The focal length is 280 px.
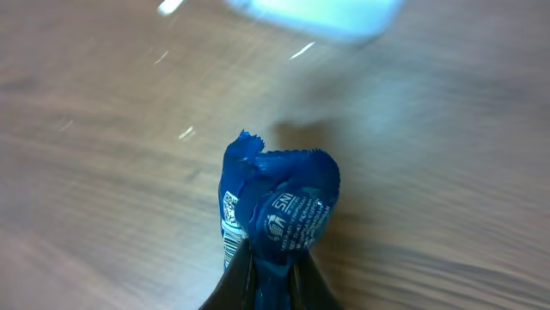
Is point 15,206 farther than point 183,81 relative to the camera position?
Yes

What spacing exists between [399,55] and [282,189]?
0.12m

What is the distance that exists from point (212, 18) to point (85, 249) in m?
0.19

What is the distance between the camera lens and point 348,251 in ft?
0.56

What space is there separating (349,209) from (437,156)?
0.191 ft

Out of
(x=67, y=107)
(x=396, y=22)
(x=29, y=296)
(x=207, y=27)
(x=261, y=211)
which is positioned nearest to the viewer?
(x=261, y=211)

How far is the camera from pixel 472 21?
14.6cm

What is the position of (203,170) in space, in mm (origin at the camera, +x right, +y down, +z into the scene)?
(-46, 11, 185)

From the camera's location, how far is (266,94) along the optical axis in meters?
0.17

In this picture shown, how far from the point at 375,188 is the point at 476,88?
76mm

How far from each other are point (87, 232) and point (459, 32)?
27.6 cm

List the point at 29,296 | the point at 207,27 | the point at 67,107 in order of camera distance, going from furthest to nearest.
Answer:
1. the point at 29,296
2. the point at 67,107
3. the point at 207,27

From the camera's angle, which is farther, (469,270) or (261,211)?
(469,270)

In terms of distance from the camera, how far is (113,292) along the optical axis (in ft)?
0.68

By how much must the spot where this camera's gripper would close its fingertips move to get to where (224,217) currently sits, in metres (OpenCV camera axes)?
(-0.018, -0.011, 0.009)

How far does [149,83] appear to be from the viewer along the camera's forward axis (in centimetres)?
18.6

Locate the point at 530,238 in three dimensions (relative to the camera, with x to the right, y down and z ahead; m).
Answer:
(0.141, 0.047, 0.151)

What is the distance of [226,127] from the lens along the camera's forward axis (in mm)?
178

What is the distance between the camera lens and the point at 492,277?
0.16 metres

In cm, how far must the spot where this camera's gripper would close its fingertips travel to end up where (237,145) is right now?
4.3

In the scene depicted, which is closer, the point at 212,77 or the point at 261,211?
the point at 261,211

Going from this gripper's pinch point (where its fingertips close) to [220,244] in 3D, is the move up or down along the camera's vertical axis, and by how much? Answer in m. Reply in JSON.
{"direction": "down", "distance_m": 0.026}

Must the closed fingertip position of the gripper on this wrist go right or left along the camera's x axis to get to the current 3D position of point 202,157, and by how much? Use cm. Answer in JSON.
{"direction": "left", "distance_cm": 4.6}

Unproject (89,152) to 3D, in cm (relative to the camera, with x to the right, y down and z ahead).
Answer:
(-13.2, -0.1, 20.0)

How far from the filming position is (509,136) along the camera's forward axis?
14.8 centimetres

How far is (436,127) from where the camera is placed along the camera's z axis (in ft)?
0.51

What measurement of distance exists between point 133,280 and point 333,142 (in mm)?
175
